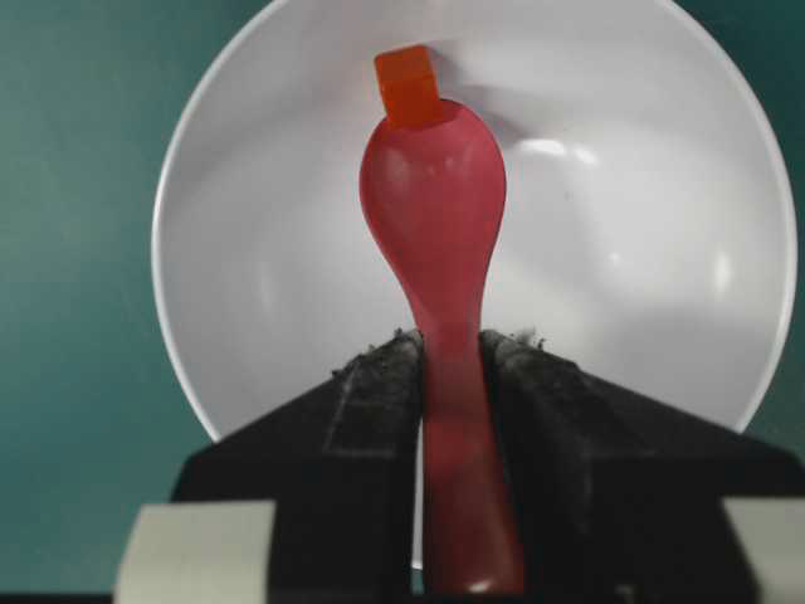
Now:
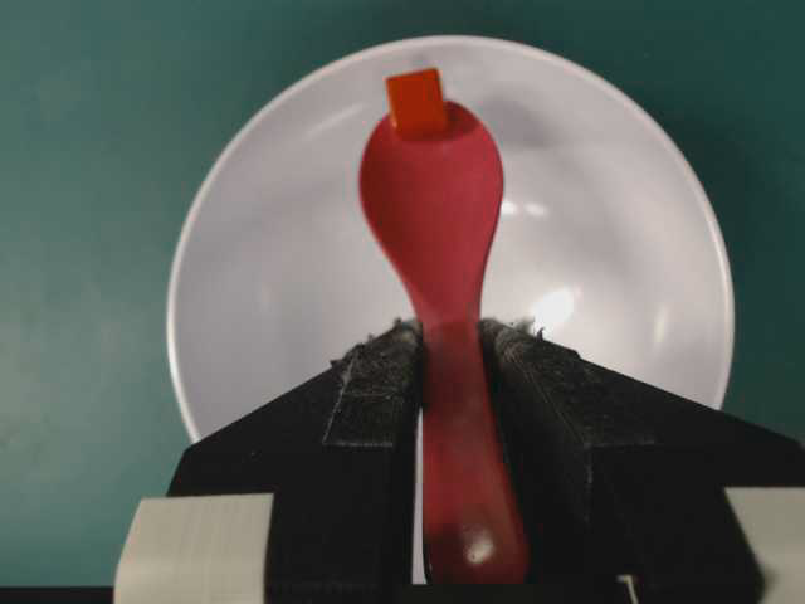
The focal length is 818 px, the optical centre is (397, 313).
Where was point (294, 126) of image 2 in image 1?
[298, 31]
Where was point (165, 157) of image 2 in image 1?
[125, 32]
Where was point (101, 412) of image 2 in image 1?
[68, 326]
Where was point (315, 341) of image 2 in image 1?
[314, 271]
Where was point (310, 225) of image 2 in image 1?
[309, 140]
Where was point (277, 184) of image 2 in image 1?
[274, 96]
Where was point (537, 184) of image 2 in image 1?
[574, 103]
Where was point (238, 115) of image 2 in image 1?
out of view
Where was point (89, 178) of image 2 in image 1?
[34, 52]
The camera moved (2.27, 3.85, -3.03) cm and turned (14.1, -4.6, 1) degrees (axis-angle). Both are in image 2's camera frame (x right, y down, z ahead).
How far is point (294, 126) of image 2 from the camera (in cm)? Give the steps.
Same point in image 1: (298, 31)
Lens distortion: small
With the camera's turn undone = (298, 31) rotated by (-14.1, 4.6, -1) degrees = (365, 245)
Parallax in y = 245 - 126 = 119 px
Pixels from centre = 245 - 313 = -68 px
Depth = (focal length · move down - pixels from centre · move ahead) / parallax = (818 · 3.85 - (-68) · (-3.03)) / 119 = (3149.3 - 206.04) / 119 = 2943.26 / 119 = 24.7 cm
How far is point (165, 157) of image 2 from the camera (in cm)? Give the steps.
Same point in image 1: (125, 32)
Lens distortion: small
With the camera's turn undone = (125, 32) rotated by (-14.1, 4.6, -1) degrees = (205, 251)
Parallax in y = 251 - 157 = 94 px
Pixels from centre = 251 - 313 = -62 px
Depth = (focal length · move down - pixels from centre · move ahead) / parallax = (818 · 3.85 - (-62) · (-3.03)) / 94 = (3149.3 - 187.86) / 94 = 2961.44 / 94 = 31.5 cm
